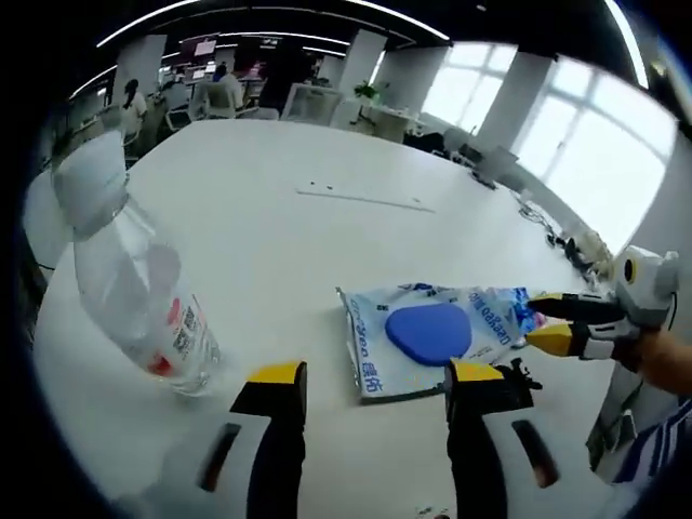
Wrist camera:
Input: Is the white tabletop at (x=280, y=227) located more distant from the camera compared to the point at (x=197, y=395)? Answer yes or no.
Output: yes
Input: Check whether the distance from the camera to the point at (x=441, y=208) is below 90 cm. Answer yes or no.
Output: yes
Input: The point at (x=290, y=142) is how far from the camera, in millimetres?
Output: 547 mm
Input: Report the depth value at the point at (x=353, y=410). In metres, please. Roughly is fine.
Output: 0.16 m
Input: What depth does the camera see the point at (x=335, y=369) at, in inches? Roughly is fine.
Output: 7 in
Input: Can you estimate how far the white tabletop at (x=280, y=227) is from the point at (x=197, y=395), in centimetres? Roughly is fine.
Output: 23 cm
